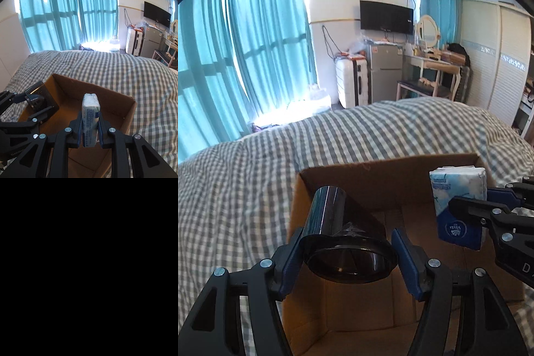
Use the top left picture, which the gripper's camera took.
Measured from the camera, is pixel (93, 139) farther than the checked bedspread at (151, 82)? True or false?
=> false
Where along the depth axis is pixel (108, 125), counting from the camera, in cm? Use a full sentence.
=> Pixel (108, 125) lies at roughly 8.2 cm from the camera.
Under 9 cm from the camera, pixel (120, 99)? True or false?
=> false
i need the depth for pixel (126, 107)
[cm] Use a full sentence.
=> Pixel (126, 107) is at a depth of 15.8 cm.
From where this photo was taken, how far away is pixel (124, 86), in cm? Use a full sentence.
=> Along the camera's viewing axis, pixel (124, 86) is 25.5 cm out.
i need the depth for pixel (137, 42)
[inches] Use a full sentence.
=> From where the picture was taken, pixel (137, 42) is about 50.7 in away.
